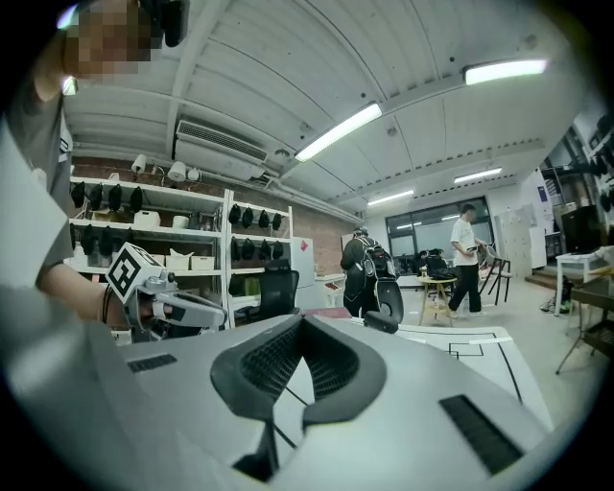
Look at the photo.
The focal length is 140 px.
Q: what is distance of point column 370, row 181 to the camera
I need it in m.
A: 3.31
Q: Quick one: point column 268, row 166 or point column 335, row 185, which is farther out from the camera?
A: point column 335, row 185
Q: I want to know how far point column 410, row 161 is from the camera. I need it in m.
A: 2.40
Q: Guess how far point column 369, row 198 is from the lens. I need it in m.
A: 4.24
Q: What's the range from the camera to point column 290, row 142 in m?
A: 2.04
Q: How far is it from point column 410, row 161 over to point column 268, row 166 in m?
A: 2.91
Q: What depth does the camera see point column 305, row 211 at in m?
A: 3.69
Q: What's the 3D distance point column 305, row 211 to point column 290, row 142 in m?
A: 1.85
